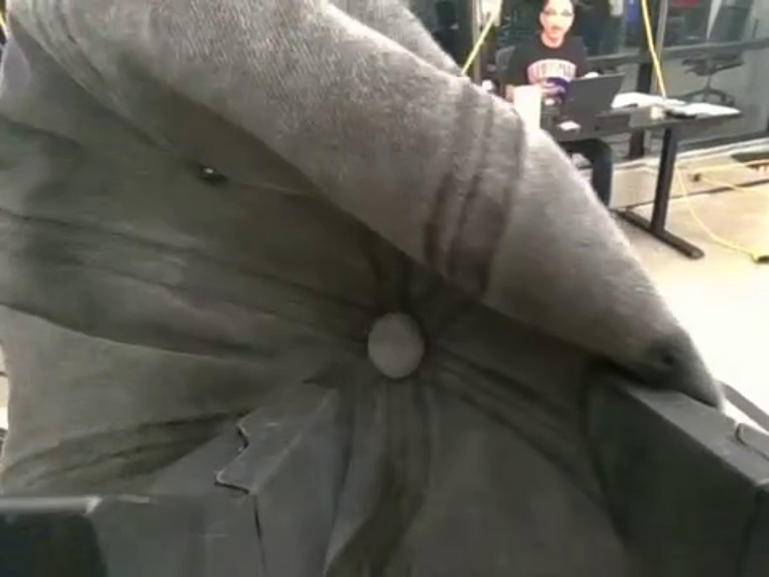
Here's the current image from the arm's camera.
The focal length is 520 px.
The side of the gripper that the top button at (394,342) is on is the left.
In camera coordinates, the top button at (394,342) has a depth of 0.11 m.
